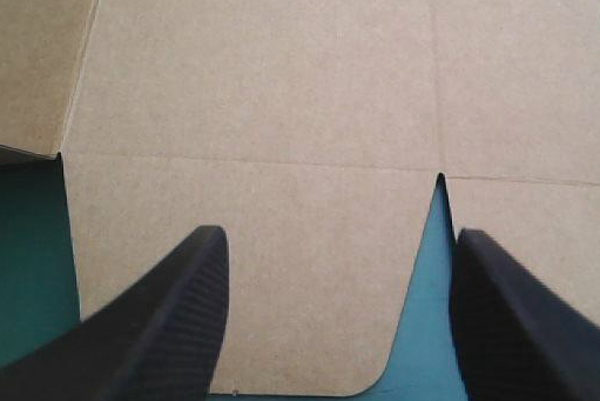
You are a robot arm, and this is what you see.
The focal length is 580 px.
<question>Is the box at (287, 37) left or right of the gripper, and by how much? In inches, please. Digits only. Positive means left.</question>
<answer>1.1</answer>
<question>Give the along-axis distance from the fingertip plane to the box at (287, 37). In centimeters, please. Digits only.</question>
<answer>21.2</answer>
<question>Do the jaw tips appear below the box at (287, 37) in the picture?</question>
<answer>yes</answer>
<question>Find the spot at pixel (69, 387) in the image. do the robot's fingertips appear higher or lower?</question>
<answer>higher</answer>
